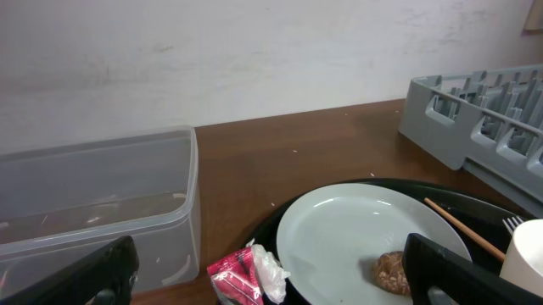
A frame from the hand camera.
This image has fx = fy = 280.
(1) Would light from a torch held at the cup @ <521, 272> have to travel left or right across the picture to reach the white tissue wad @ <272, 275>?
Solution: left
(2) Shifting my gaze from the cup @ <521, 272> to the white tissue wad @ <272, 275> in this shot, do my eyes move right or left?
Solution: left
